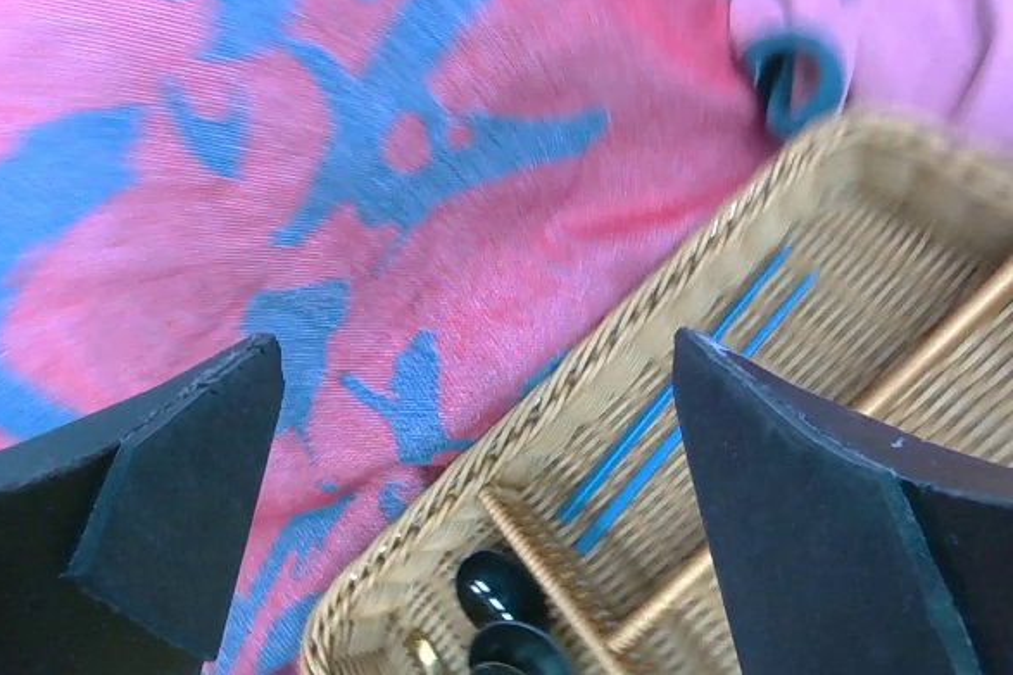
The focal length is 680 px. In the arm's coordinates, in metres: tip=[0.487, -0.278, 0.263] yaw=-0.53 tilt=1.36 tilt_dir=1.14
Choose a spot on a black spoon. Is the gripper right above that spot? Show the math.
Black spoon: pixel (497, 587)
Spot straight below the gripper: (661, 491)
Offset right in the image ≈ -0.080 m
Offset up in the image ≈ -0.045 m
Image right, in the arm's axes = (cos(yaw), sin(yaw)) = (cos(-0.53), sin(-0.53)) = (0.863, -0.506)
Image up, in the arm's axes = (-sin(yaw), cos(yaw)) = (0.506, 0.863)
Move = offset right × image right + offset up × image up = -0.080 × (0.863, -0.506) + (-0.045) × (0.506, 0.863) = (-0.092, 0.002) m
Goal = tip + move = (0.487, -0.278) + (-0.092, 0.002) = (0.395, -0.276) m
Length of the move = √((-0.092)² + 0.002²) = 0.092 m
Lined up (within 0.02 m)? 0.092 ≥ 0.02, so no
